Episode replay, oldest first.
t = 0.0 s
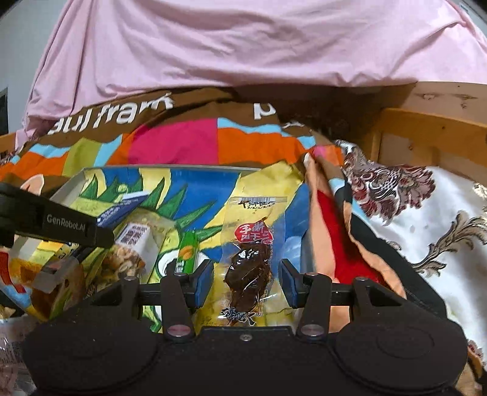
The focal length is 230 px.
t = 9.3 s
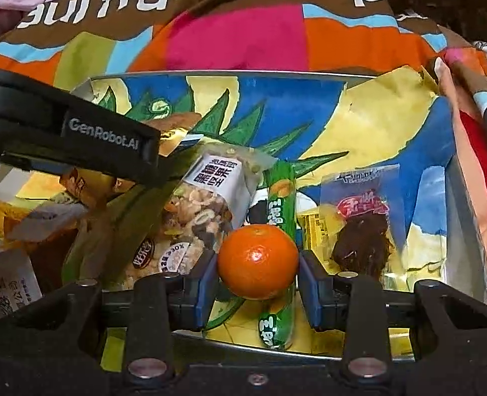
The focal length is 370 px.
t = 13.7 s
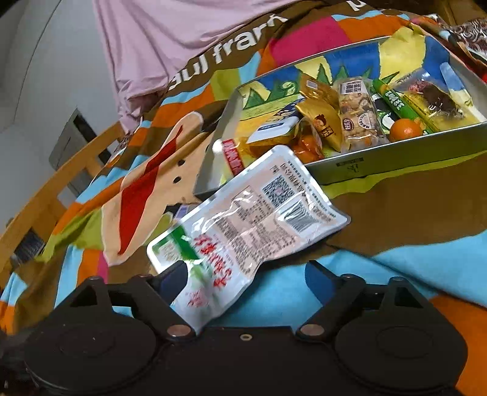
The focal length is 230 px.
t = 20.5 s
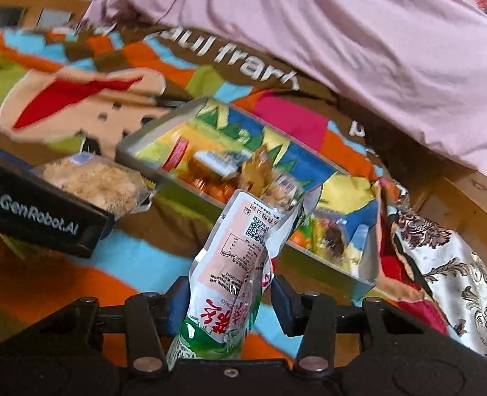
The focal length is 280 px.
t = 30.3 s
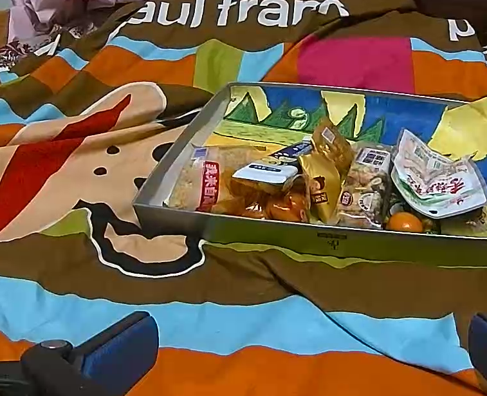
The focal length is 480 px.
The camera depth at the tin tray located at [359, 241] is 36 centimeters.
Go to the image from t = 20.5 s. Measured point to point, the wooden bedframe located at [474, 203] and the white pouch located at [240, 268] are 56 centimeters apart.
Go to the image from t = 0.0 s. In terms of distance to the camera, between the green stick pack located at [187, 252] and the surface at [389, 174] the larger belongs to the surface at [389, 174].
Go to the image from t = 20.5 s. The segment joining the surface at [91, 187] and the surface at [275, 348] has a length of 18 centimeters.
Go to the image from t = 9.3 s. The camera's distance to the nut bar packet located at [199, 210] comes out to 20 centimeters.
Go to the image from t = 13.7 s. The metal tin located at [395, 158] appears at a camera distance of 14 centimeters.
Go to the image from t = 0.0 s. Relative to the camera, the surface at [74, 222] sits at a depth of 10 centimeters.
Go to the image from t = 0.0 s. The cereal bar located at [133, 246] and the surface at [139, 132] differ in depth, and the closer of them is the cereal bar located at [133, 246].
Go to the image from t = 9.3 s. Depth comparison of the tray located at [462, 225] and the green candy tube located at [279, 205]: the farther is the green candy tube.
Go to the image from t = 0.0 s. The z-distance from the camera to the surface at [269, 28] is 35 centimeters.
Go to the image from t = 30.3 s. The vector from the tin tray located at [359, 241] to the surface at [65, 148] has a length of 32 centimeters.
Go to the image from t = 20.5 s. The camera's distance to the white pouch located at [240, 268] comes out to 14 centimeters.
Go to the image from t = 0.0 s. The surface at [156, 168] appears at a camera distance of 30 centimeters.
